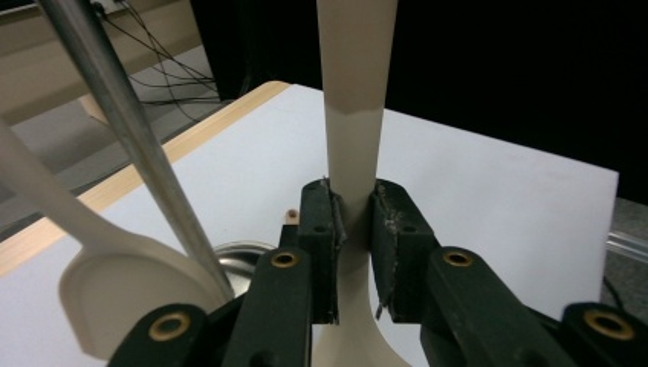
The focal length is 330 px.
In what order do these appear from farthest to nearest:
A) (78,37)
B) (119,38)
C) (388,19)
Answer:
(119,38), (78,37), (388,19)

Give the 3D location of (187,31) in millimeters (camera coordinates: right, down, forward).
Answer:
(-619, -695, 1512)

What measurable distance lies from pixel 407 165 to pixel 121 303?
0.34 meters

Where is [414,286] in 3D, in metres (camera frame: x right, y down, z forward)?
(0.021, 0.024, 0.075)

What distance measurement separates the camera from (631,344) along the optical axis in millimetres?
52

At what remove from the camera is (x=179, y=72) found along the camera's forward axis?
1.85 metres

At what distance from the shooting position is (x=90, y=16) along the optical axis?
0.446 feet

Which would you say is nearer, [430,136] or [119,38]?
[430,136]

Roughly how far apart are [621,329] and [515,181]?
39.0cm

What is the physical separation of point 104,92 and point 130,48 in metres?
1.49

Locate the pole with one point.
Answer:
(130, 129)

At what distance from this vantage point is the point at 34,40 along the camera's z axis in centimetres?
113.9

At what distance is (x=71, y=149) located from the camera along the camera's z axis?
61.73 inches

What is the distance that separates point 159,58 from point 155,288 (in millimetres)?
1566

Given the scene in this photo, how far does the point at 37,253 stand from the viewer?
39.8 cm

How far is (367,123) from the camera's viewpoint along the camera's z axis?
0.07m

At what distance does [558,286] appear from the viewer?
11.71 inches

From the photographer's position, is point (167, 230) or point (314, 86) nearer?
point (167, 230)
